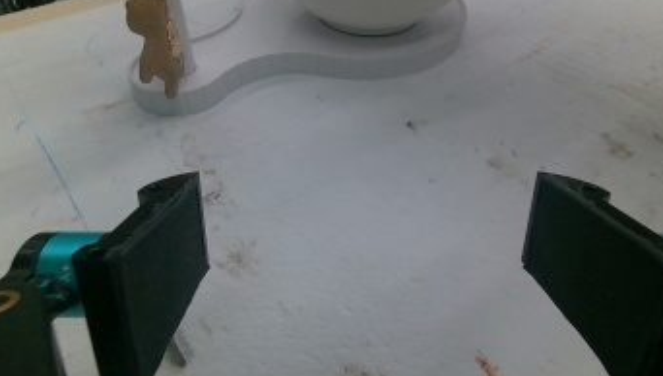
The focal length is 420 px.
Report the depth value at the small brown charm near x=157, y=41. Use centimetres. A rough figure will do. Answer: 20cm.
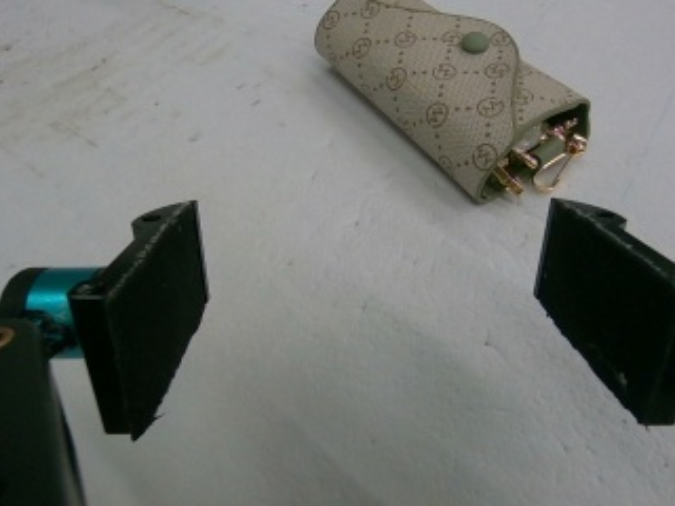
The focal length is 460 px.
Report the depth value at the key case near x=437, y=87. Use centimetres. A rough figure will do. Answer: 16cm.
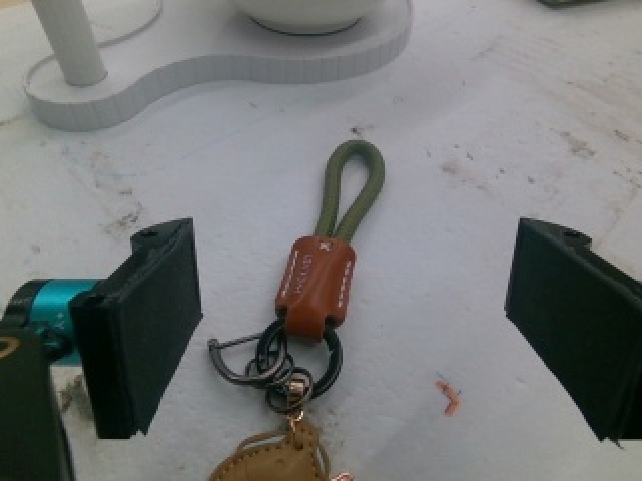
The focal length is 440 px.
Report the depth value at point x=239, y=361. Use centimetres. A rough figure will do. Answer: 14cm.
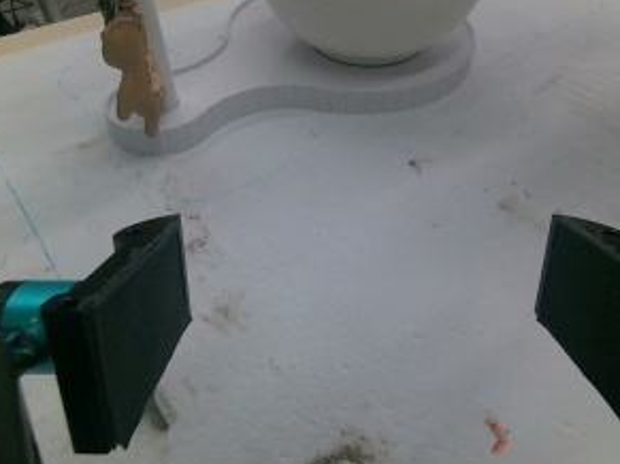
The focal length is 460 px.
Report the depth value at point x=233, y=460. Use centimetres. A rough figure will do. Answer: 15cm.
